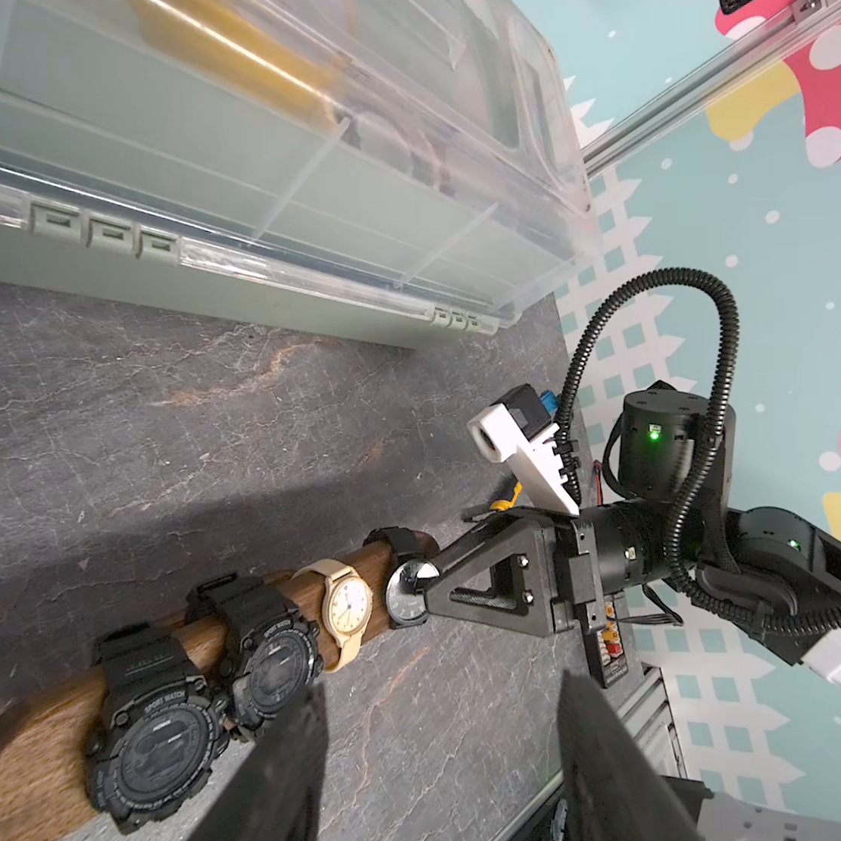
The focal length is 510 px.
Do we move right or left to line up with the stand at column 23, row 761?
Left, that's it.
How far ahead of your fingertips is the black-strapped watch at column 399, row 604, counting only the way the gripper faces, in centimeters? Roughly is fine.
Roughly 17 centimeters.
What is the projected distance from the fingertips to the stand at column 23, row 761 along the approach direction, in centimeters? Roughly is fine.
5 centimeters from the fingertips.
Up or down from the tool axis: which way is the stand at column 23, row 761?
In the tool frame, the vertical direction toward the stand at column 23, row 761 is down.
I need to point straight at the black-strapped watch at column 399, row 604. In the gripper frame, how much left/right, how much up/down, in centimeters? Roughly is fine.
Aligning the claw with the black-strapped watch at column 399, row 604 in the gripper's own frame takes 3 centimeters left and 15 centimeters down.
